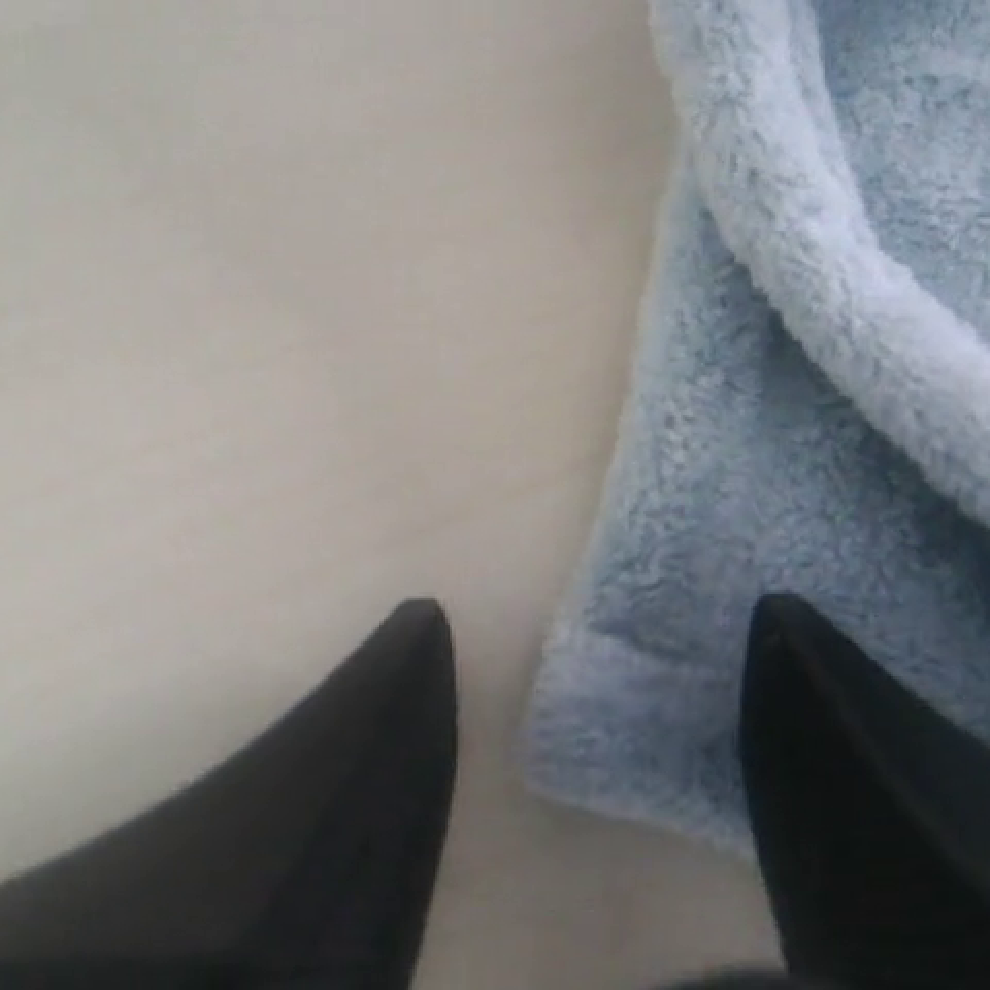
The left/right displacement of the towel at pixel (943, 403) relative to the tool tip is 4 centimetres right.
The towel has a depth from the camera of 12 centimetres.
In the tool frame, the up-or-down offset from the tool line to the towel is 3 centimetres up.
